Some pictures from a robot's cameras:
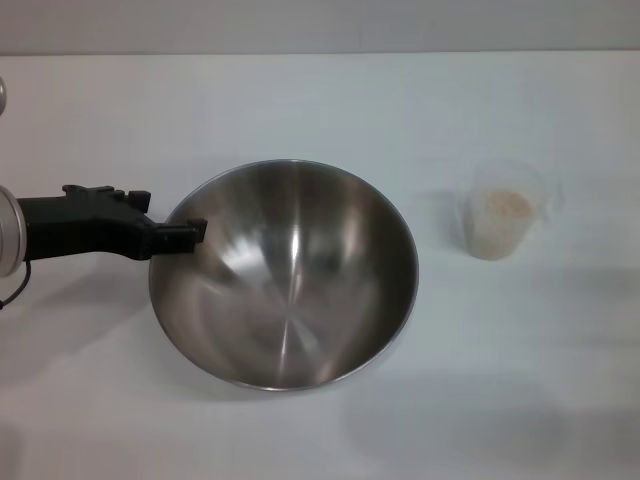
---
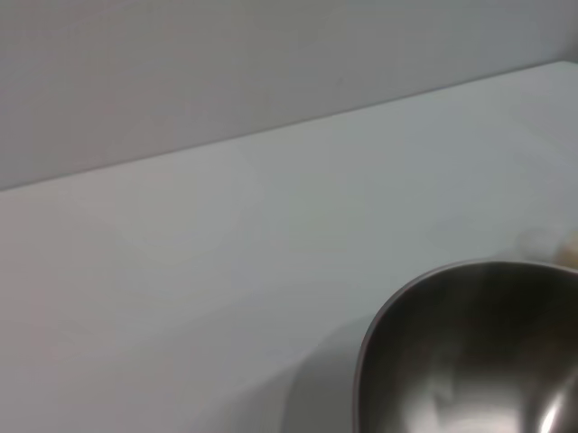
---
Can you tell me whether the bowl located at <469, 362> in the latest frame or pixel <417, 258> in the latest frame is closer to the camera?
The bowl located at <469, 362> in the latest frame
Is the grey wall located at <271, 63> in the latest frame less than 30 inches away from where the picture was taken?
Yes
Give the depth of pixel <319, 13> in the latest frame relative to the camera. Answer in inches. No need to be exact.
19 inches
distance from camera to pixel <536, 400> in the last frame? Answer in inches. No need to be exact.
12 inches
